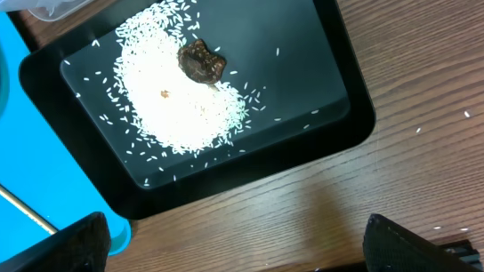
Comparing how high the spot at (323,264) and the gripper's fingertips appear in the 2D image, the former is lower.
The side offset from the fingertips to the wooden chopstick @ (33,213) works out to 26 cm to the left.
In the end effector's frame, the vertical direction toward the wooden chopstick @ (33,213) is down.
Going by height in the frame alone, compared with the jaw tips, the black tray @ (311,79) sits higher.
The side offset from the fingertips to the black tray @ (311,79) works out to 7 cm to the right.
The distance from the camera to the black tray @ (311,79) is 26 cm.
